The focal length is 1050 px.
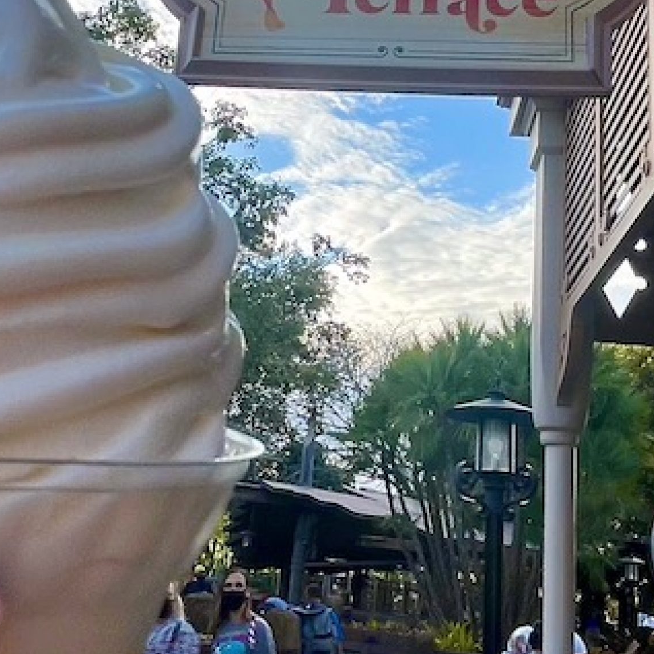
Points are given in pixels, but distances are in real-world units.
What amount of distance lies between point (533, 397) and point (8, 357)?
16.6ft

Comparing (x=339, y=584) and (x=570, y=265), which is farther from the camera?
(x=339, y=584)

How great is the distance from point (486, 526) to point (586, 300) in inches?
62.4

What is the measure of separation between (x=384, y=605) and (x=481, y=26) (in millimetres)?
19471

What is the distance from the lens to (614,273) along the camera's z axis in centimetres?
487

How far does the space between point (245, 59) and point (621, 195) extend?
2120 mm

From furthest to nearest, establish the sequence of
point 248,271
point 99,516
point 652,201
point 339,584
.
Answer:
point 339,584
point 248,271
point 652,201
point 99,516

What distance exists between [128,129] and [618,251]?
3895 millimetres

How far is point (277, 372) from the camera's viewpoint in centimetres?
1536

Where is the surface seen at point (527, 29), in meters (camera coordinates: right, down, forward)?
(0.54, -0.79, 2.77)

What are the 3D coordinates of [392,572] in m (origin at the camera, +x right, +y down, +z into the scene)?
(1.39, 5.23, 23.25)

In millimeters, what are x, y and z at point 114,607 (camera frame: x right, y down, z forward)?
(-127, 167, 642)

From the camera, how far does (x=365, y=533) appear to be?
19211mm

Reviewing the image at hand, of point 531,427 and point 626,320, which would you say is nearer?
point 626,320

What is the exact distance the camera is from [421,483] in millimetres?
17560

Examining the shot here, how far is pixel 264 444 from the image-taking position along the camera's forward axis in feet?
2.99

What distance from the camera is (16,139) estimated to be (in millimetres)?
700

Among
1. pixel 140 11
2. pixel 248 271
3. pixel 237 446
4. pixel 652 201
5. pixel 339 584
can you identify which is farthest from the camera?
pixel 339 584

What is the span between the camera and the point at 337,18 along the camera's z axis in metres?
2.81

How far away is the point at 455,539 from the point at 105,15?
9.63 metres

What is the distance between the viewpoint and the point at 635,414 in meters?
17.9

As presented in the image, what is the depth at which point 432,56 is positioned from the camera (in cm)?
278
